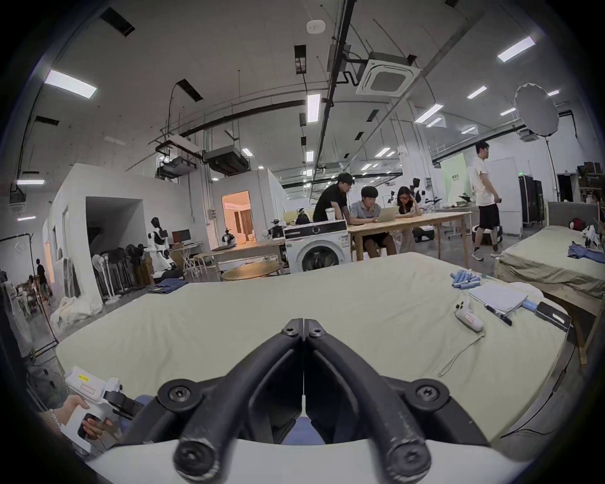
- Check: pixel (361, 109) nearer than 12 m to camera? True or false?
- true
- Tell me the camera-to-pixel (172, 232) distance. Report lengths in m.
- 4.56 m
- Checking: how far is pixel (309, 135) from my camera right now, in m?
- 8.23 m
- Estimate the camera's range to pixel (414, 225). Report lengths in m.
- 1.59 m
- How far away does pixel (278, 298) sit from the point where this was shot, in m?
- 0.78 m
